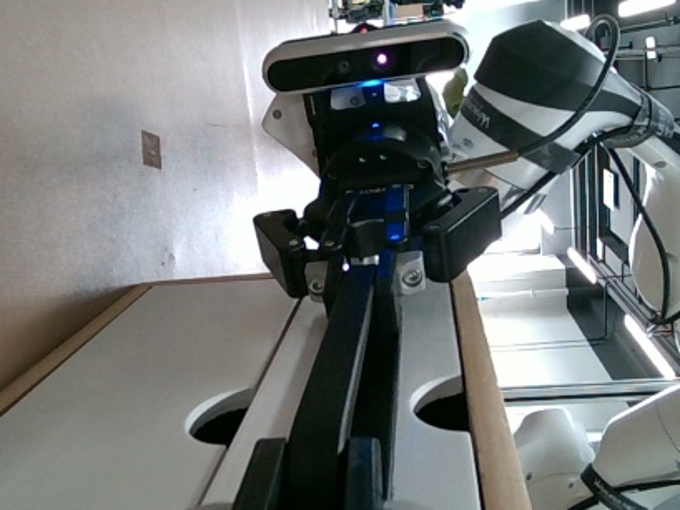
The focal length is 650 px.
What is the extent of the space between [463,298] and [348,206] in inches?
3.06

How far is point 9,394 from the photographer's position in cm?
27.8

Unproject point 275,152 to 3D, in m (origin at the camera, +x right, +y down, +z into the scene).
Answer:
(-0.083, -0.133, 0.827)

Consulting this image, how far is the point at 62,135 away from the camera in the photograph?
1.109 ft

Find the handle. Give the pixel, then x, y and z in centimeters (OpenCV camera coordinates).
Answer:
(336, 376), at (-0.1, 3.3, 17.7)

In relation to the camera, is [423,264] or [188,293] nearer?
[423,264]

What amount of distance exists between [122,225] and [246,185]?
0.29m

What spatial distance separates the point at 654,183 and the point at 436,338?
0.34m

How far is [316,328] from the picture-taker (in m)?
0.30

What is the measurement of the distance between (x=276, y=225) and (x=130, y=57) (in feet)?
0.61

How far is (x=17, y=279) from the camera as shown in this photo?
0.967ft

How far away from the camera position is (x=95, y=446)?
0.23m

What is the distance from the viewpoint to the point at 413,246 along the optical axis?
0.29 metres

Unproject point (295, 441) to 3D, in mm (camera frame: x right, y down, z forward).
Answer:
(-10, 43, 152)

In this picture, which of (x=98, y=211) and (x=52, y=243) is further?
(x=98, y=211)

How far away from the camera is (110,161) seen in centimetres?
38.8

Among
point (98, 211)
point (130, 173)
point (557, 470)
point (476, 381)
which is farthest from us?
point (557, 470)

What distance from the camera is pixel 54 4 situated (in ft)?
1.10
